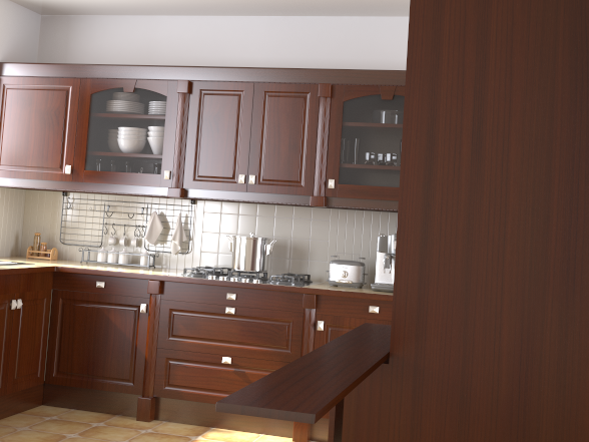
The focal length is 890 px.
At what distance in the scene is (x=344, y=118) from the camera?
4.92 metres

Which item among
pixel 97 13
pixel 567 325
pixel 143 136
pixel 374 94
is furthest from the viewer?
pixel 97 13

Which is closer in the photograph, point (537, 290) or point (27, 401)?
point (537, 290)

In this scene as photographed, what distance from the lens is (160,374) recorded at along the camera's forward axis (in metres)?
5.03

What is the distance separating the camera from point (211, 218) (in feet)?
18.3

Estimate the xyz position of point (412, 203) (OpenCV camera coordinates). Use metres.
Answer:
(0.34, -0.05, 2.59)

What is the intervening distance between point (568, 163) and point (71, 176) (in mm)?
3538

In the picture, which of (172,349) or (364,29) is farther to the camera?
(364,29)

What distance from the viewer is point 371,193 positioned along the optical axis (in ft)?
16.0

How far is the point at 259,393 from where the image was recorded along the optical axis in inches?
72.8

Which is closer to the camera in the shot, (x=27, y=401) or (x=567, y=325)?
(x=567, y=325)

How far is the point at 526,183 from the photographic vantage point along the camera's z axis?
251 centimetres

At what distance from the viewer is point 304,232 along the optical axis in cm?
543

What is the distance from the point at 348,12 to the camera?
5.29 m

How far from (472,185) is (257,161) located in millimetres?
2597

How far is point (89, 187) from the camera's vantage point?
5309 mm

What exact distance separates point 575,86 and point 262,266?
2905 millimetres

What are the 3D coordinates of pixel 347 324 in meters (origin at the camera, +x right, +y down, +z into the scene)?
(0.28, 0.55, 4.77)

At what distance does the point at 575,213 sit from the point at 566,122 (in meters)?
0.26

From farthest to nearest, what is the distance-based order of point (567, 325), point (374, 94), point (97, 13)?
point (97, 13)
point (374, 94)
point (567, 325)

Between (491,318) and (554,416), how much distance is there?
0.31 metres

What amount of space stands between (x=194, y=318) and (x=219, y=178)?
80cm

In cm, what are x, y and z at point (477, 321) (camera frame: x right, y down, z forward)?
(52, 28, 254)
